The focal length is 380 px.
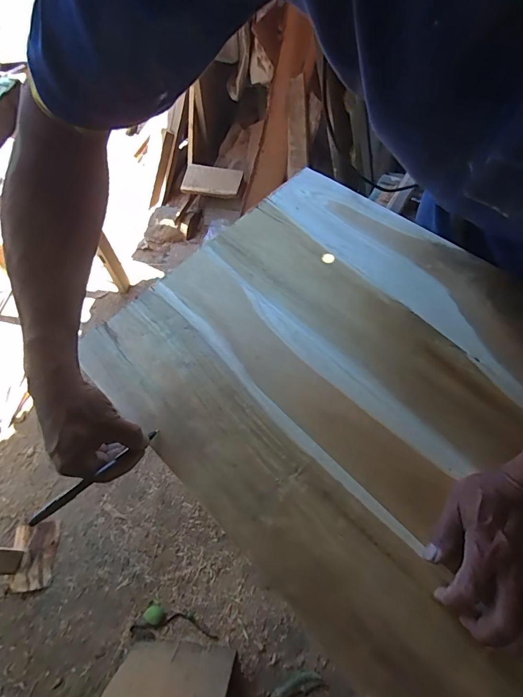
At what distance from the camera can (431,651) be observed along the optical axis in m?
0.32

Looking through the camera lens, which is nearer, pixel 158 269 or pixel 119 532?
pixel 119 532

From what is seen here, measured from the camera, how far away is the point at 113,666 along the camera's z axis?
0.95m

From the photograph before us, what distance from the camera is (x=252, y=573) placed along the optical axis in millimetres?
1022

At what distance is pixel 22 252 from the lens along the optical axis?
12.52 inches

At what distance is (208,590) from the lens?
3.340ft

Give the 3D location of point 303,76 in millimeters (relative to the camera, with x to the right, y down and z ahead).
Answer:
(148, -951, 1325)

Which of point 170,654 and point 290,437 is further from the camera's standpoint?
point 170,654

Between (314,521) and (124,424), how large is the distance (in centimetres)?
21.5

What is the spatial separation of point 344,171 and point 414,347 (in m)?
1.05

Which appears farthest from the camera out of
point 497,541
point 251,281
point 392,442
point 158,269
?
point 158,269

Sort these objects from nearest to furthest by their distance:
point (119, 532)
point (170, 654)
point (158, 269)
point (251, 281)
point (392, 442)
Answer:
point (392, 442) < point (251, 281) < point (170, 654) < point (119, 532) < point (158, 269)

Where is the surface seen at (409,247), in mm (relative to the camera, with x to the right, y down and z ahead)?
(220, -151, 565)

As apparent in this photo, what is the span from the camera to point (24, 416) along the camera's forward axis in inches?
50.13

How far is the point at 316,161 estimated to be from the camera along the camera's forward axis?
1632 mm

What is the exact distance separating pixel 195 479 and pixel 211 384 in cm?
11.4

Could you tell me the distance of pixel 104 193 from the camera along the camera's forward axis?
36.4cm

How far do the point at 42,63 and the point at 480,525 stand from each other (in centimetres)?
51.0

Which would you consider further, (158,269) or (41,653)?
(158,269)

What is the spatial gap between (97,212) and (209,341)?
203 millimetres

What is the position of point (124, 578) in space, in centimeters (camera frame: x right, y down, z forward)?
(-37.7, 63.0, 104.5)

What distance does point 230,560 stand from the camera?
104.4cm

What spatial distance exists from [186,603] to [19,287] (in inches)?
39.26
